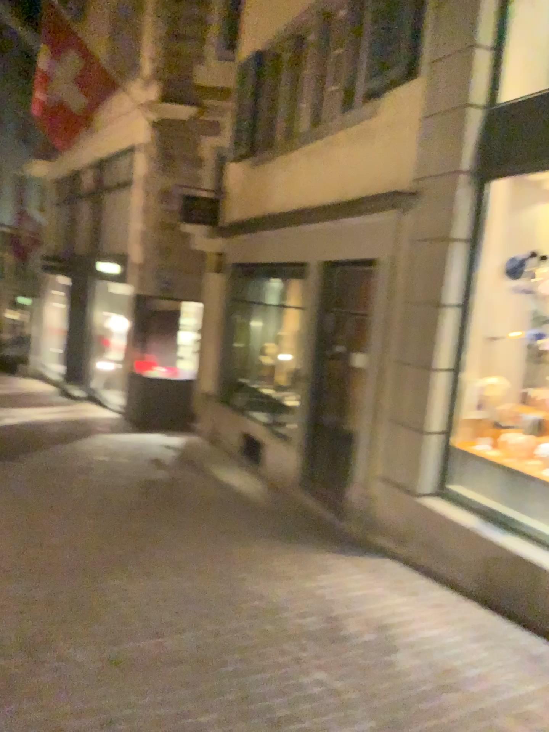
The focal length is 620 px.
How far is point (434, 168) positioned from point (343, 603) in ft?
10.2

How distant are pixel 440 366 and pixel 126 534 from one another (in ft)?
9.02

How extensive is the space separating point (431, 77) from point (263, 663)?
13.5 feet

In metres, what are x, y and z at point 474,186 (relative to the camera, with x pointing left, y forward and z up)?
(-1.43, 4.39, 1.23)

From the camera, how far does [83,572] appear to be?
413cm

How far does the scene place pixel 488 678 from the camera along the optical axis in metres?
3.06

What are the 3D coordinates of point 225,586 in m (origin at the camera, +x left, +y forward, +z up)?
(0.31, 3.99, -1.47)

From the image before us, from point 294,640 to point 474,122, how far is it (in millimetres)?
3587

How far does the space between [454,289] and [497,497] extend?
59.2 inches

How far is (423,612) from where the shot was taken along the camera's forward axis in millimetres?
3766

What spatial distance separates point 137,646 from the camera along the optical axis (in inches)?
126

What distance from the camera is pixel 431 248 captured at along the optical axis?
4.61 m

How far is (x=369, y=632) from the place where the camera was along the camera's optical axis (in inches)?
137

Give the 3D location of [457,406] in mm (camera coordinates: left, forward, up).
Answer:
(-1365, 4574, -357)

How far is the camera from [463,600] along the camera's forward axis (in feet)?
13.1

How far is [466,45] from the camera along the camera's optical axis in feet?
14.4

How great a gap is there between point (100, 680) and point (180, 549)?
1.74 meters

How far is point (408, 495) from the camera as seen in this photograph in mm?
4699
